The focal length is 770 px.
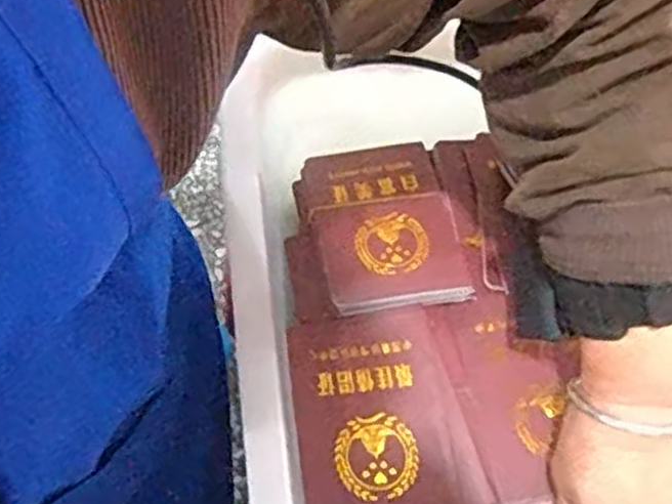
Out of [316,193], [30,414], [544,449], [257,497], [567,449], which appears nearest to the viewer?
[30,414]

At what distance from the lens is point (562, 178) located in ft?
1.099

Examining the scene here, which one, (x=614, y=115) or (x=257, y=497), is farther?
(x=257, y=497)

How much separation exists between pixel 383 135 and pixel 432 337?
0.146 metres

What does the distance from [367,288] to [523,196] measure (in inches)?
5.94

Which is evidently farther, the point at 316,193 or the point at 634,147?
the point at 316,193

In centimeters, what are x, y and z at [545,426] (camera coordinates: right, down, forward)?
(11.8, 9.8, 45.4)

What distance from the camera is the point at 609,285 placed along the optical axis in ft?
1.158

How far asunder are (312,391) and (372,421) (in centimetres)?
3.8

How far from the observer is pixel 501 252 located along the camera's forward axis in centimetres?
51.0

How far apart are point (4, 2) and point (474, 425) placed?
1.162 ft

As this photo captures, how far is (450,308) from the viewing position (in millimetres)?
481

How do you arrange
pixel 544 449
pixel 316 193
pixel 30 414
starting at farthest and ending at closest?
pixel 316 193, pixel 544 449, pixel 30 414

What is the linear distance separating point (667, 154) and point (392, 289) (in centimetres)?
20.1

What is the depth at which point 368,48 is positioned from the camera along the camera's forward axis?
11.47 inches

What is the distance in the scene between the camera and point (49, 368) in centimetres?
30.9

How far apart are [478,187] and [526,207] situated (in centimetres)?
18.1

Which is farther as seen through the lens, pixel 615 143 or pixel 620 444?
pixel 620 444

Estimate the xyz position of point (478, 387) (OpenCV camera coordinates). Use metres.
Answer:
(0.082, 0.078, 0.462)

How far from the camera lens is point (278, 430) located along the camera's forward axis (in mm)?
362

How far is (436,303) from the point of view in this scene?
480 millimetres

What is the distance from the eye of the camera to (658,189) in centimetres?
32.9

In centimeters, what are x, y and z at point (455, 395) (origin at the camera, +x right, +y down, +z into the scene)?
(6.8, 8.2, 45.5)
